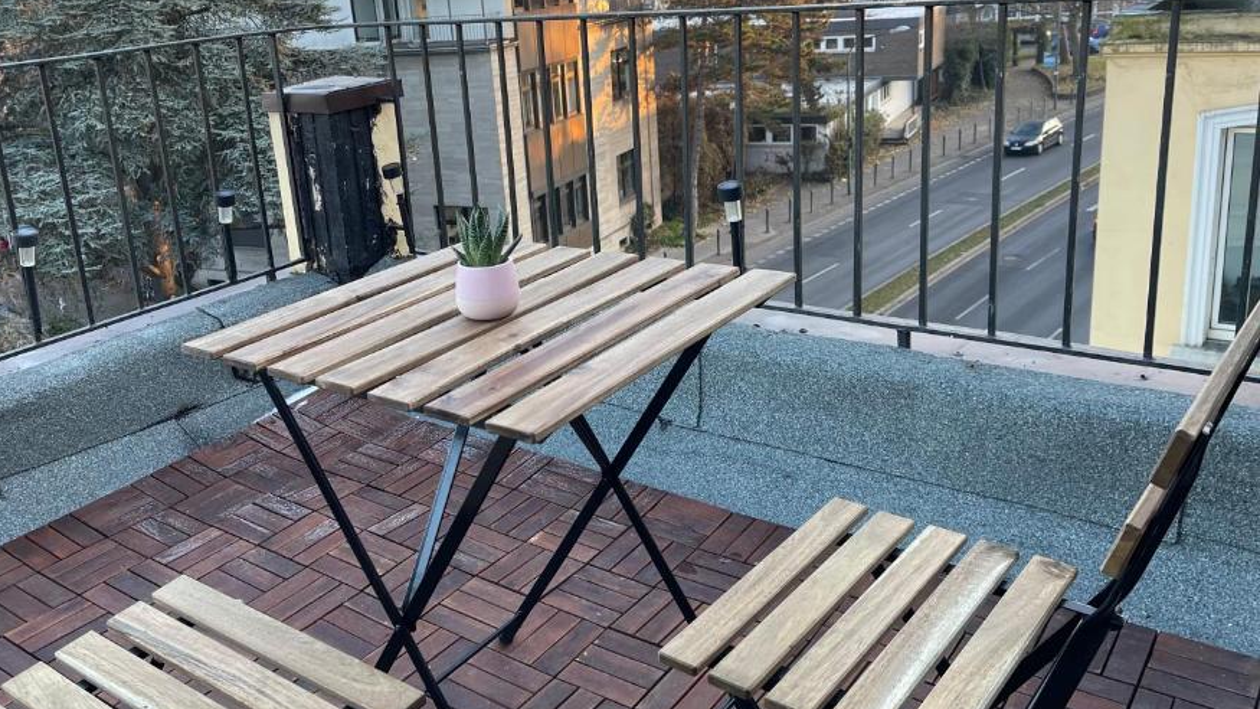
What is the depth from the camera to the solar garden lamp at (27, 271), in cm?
308.6
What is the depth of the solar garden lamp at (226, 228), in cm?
353.8
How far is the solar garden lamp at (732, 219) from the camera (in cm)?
280.1
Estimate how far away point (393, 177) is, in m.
3.822
